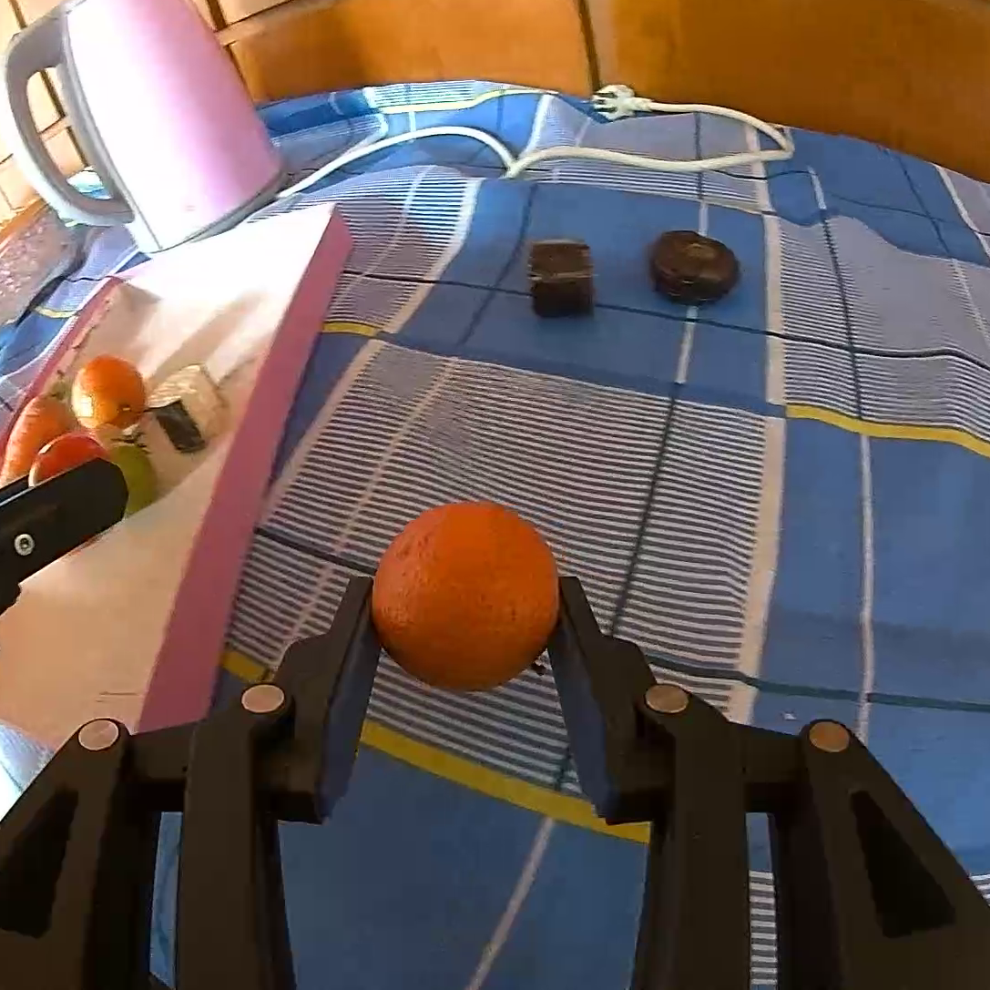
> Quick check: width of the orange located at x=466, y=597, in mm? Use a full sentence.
In reality, the orange located at x=466, y=597 is 34mm wide.
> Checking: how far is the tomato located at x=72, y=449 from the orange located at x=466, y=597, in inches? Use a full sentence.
The tomato located at x=72, y=449 and the orange located at x=466, y=597 are 4.6in apart.
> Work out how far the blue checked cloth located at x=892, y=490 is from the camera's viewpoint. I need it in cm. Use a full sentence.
In camera coordinates, the blue checked cloth located at x=892, y=490 has a depth of 15.3cm.
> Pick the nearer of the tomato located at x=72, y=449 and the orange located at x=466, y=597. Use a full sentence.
Of the tomato located at x=72, y=449 and the orange located at x=466, y=597, nearest the camera position is the orange.
